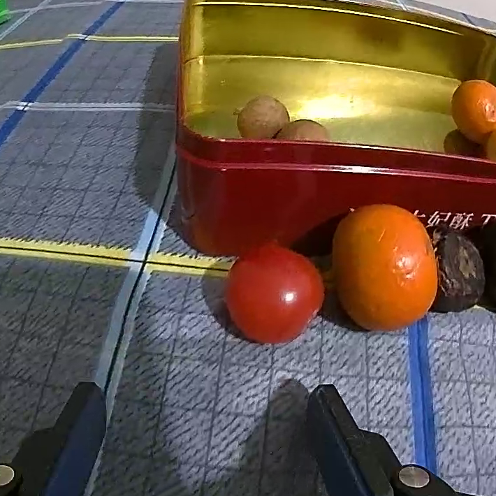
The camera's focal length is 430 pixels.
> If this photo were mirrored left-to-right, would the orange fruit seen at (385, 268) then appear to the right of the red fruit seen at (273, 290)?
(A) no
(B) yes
A
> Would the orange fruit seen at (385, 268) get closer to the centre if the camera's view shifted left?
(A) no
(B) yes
A
